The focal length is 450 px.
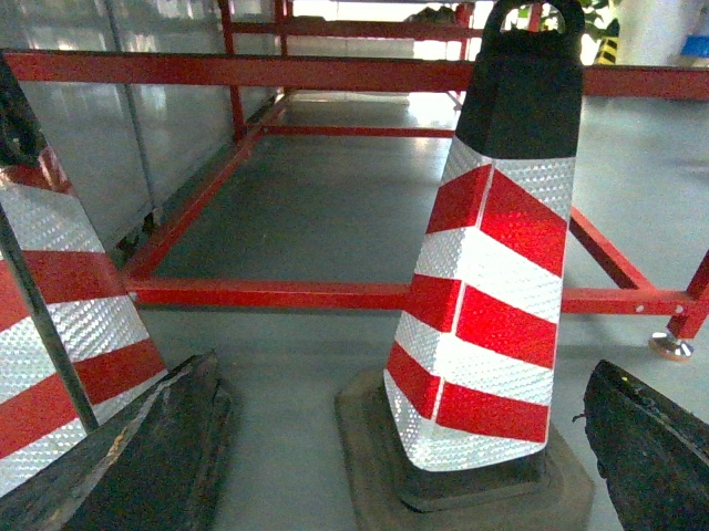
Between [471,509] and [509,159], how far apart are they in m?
0.482

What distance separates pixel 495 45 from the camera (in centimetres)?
43.2

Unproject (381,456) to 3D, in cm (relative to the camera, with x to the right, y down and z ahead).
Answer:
(2.7, 28.1, 69.8)

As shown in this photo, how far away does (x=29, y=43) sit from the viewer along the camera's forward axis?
2.717 feet

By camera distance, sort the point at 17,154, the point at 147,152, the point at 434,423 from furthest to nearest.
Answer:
the point at 147,152 → the point at 434,423 → the point at 17,154

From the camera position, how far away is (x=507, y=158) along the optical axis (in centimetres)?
44.2

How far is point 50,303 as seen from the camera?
45.1 cm

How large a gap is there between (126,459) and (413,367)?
554 millimetres

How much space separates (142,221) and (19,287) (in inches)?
38.99

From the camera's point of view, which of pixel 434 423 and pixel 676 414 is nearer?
pixel 676 414

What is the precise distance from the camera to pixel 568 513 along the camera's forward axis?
63.1 cm

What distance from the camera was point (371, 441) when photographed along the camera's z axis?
0.725 m

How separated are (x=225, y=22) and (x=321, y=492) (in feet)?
6.099

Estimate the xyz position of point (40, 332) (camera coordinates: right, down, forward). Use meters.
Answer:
(-0.290, 0.050, 0.398)

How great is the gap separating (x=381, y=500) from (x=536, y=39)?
0.604 meters

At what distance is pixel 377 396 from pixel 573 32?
60.6 cm

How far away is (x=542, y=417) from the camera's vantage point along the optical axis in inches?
23.45

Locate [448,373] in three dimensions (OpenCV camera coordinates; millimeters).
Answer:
(100, 117, 539)

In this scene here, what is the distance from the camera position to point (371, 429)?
74.3 centimetres

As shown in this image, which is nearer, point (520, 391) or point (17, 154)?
point (17, 154)

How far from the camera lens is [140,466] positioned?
71 millimetres

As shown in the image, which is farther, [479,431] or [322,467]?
[322,467]

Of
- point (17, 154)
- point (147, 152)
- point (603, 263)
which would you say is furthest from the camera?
point (147, 152)
